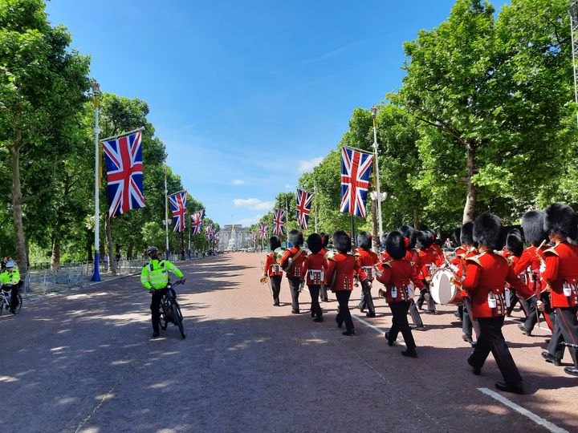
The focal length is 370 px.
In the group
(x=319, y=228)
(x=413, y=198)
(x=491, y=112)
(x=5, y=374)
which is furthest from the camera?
(x=319, y=228)

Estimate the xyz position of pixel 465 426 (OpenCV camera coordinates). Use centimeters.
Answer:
(179, 215, 375)

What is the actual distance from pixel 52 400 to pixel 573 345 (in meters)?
7.00

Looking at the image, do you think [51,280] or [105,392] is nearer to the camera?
[105,392]

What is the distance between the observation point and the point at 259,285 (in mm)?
17578

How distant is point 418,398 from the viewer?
4457mm

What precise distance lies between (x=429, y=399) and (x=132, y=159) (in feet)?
63.5

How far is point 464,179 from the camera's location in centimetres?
1955

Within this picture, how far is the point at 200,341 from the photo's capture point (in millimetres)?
7398

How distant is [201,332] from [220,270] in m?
22.2

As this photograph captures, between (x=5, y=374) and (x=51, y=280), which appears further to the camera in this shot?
(x=51, y=280)

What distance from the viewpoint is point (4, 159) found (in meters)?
20.0

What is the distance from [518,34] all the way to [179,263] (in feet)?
145

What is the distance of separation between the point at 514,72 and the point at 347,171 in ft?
29.6

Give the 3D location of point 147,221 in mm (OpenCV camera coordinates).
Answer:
(-18069, 665, 46938)

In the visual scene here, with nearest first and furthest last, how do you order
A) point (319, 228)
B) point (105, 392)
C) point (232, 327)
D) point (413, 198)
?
point (105, 392) → point (232, 327) → point (413, 198) → point (319, 228)

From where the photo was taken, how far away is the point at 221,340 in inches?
293

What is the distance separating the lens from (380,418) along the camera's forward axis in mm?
3967

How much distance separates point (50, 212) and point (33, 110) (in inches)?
290

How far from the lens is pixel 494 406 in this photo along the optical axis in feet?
13.7

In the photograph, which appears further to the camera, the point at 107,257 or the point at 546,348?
the point at 107,257

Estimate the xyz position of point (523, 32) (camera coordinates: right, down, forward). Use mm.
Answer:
(11126, -8760, 17500)

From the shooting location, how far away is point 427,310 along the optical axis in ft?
32.2
